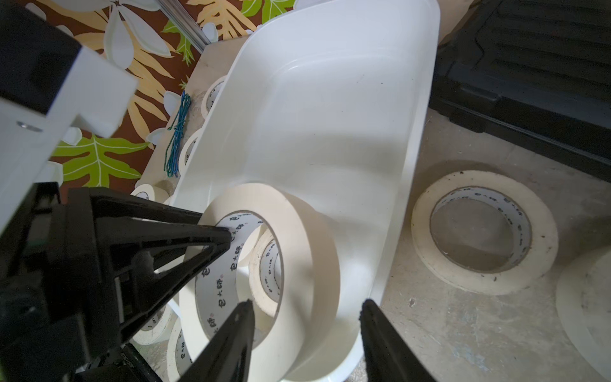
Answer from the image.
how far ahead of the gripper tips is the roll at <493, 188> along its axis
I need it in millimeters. Approx. 134 mm.
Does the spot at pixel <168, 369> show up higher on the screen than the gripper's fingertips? Nope.
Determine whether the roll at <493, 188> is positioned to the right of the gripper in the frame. Yep.
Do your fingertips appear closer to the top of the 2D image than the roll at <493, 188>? Nope.
